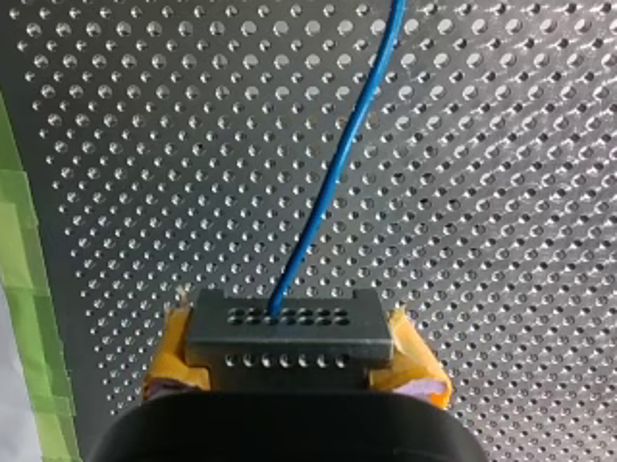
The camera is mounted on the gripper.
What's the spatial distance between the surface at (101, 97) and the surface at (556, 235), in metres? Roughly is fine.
0.34 m.
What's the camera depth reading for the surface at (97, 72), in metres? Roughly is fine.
0.38 m.
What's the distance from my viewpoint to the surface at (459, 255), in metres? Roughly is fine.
0.44 m.
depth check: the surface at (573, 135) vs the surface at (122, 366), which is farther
The surface at (122, 366).
